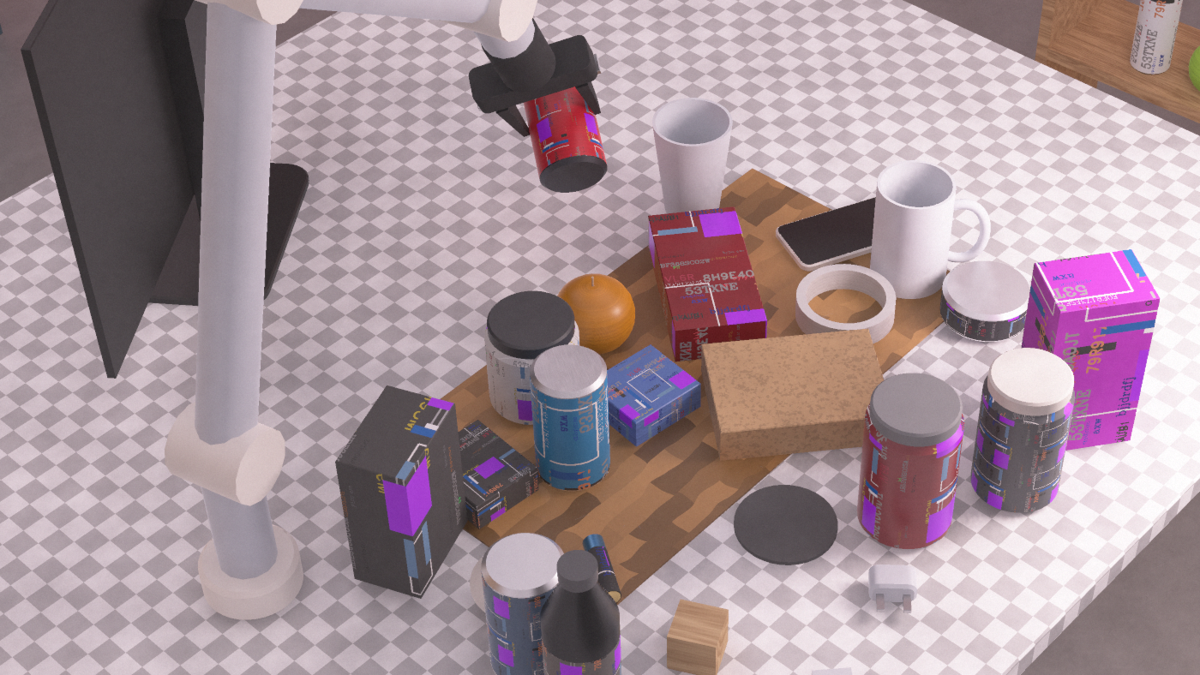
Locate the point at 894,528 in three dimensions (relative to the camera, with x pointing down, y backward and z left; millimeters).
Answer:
(161, -1728, -248)

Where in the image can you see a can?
(570, 417)

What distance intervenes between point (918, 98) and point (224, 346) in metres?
0.950

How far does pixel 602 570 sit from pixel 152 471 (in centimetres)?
42.9

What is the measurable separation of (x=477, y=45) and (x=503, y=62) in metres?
0.505

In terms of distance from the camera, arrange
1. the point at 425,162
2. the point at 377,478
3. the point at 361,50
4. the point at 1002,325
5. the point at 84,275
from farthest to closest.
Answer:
the point at 361,50 > the point at 425,162 > the point at 1002,325 > the point at 84,275 > the point at 377,478

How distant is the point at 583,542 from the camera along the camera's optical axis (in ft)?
5.727

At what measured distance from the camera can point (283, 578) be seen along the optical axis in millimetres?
1700

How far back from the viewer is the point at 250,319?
1557 mm

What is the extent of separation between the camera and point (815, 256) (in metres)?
2.016

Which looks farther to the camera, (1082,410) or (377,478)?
(1082,410)

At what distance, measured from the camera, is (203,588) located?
5.620ft

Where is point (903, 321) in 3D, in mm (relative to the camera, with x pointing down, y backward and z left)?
(-15, -1956, -288)

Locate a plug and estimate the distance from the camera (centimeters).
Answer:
(892,585), 169.2 centimeters

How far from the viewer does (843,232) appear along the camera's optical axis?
204.2cm

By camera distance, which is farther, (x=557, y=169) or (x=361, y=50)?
(x=361, y=50)

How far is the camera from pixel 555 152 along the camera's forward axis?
6.365ft

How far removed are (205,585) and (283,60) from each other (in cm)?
79.4

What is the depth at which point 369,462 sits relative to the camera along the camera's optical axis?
1.638 m
